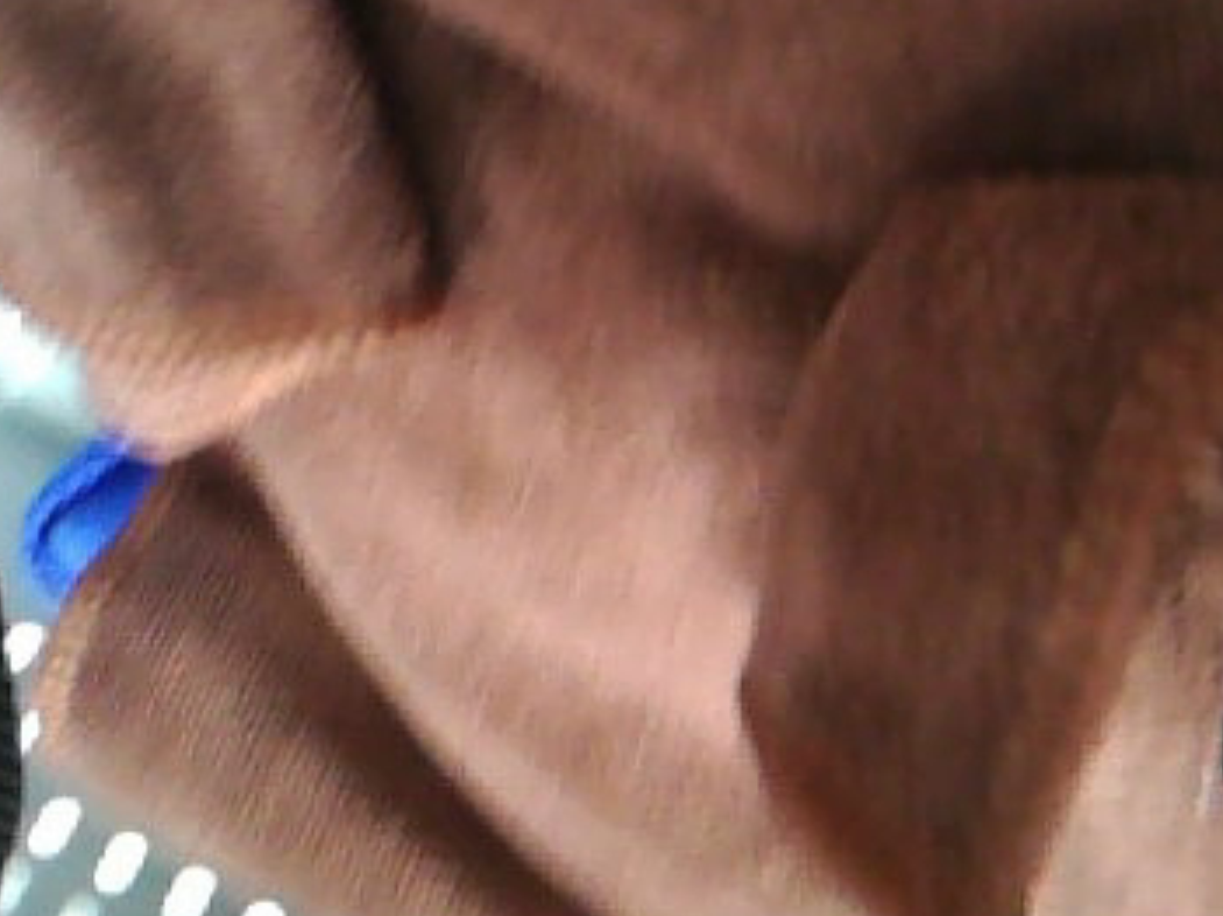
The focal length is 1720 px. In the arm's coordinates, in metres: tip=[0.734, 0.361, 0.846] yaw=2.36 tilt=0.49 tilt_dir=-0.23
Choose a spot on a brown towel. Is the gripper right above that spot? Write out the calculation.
Brown towel: pixel (651, 155)
Spot straight below the gripper: (752, 413)
Gap right in the image: about -0.012 m
Gap up in the image: about 0.019 m
Image right, in the arm's axes = (cos(yaw), sin(yaw)) = (cos(2.36), sin(2.36)) = (-0.710, 0.704)
Image up, in the arm's axes = (-sin(yaw), cos(yaw)) = (-0.704, -0.710)
Move = gap right * image right + gap up * image up = -0.012 * (-0.710, 0.704) + 0.019 * (-0.704, -0.710) = (-0.005, -0.022) m
Goal = tip + move = (0.734, 0.361) + (-0.005, -0.022) = (0.729, 0.339) m
Length of the move = sqrt((-0.005)^2 + (-0.022)^2) = 0.023 m
Lined up (within 0.02 m)? 0.023 >= 0.02, so no
